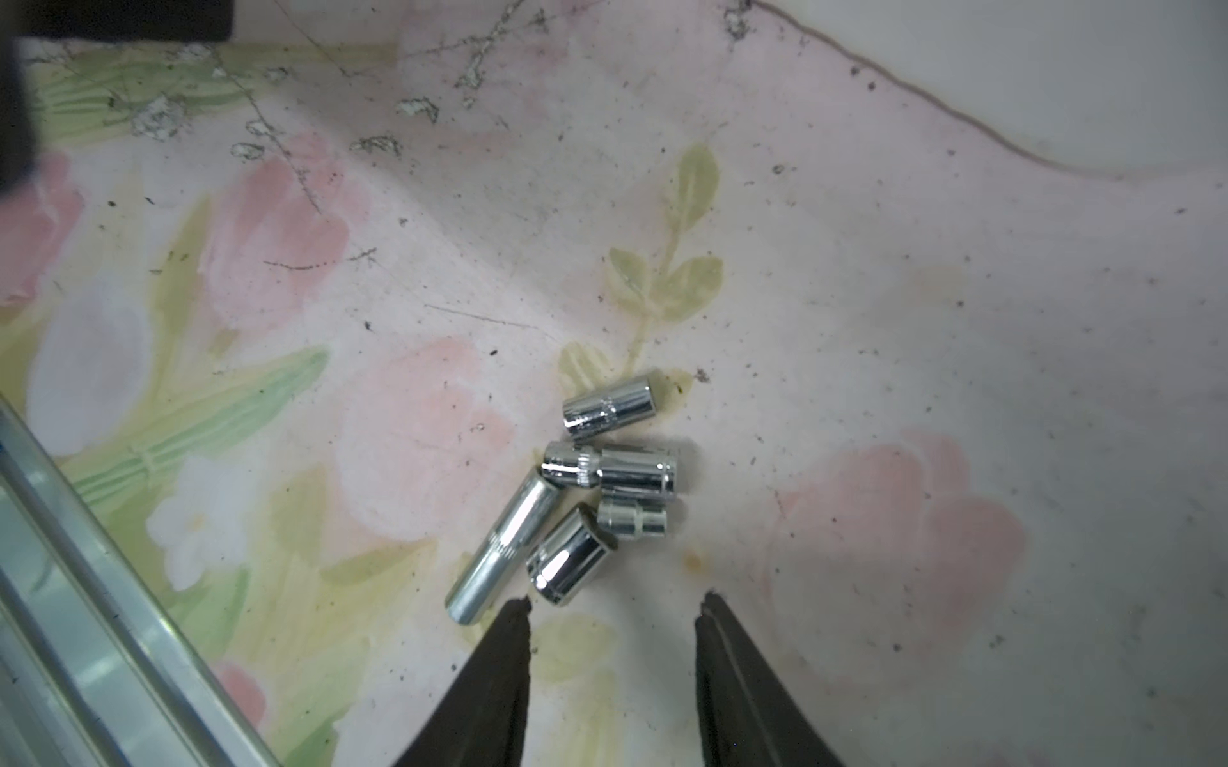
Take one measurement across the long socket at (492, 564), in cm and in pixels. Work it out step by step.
Actual span ≈ 4.6 cm
Edges: (456, 621), (548, 481)
Apparent span = sqrt((548 - 456)^2 + (621 - 481)^2) = 168 px
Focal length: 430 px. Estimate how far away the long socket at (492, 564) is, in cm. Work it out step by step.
Depth = focal length * actual span / apparent span = 430 * 4.6 / 168 = 11.8 cm
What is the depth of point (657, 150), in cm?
13.7
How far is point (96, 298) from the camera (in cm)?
17.4
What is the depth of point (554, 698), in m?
0.126
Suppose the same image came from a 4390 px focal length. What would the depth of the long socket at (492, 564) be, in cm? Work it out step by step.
Depth = focal length * actual span / apparent span = 4390 * 4.6 / 168 = 120.2 cm
